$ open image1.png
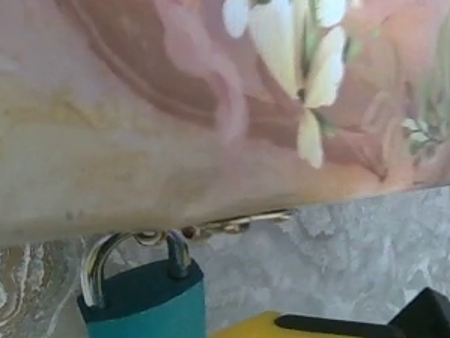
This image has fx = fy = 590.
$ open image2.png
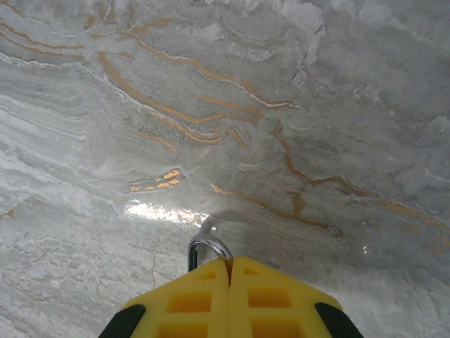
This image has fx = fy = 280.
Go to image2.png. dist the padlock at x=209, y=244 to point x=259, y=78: 60 millimeters.
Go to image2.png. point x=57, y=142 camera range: 110 millimeters.
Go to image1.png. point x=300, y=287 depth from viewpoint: 274 millimeters.
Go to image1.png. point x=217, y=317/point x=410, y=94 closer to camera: Point x=410, y=94.
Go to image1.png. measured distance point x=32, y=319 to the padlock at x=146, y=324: 55 millimeters.
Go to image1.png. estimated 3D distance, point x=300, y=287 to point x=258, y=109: 205 millimeters.
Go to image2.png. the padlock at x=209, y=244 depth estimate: 101 millimeters.
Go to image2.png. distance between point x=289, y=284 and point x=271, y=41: 70 millimeters.
